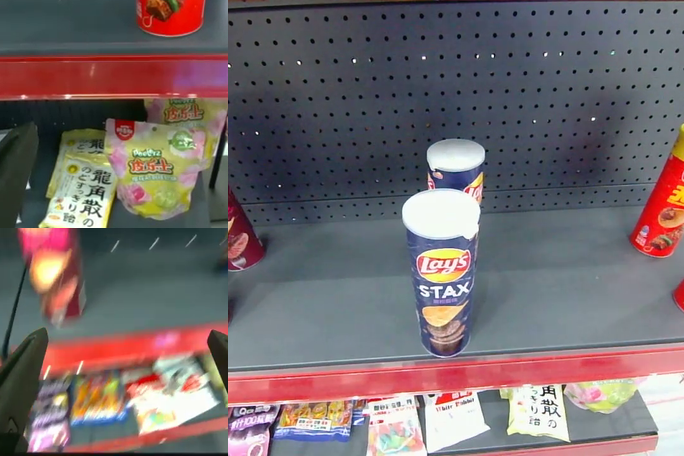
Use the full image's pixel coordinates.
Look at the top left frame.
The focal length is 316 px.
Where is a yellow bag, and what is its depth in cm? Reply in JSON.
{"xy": [86, 187], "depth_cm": 66.7}
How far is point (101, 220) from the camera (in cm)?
63.2
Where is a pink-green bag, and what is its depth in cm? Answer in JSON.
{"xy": [153, 163], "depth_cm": 56.0}
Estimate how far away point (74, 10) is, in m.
0.34
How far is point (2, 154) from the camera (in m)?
0.10
